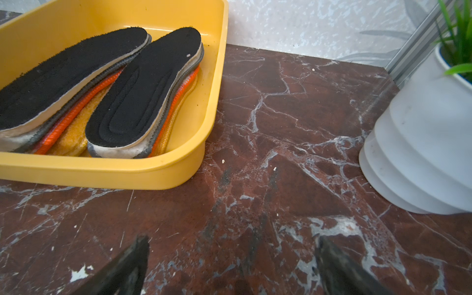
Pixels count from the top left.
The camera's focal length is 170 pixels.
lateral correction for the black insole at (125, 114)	left
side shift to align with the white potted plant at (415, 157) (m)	right by 0.156
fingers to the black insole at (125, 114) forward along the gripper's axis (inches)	4.2
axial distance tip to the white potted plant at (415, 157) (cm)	6.1
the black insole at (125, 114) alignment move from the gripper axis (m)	left by 0.112, then up by 0.040
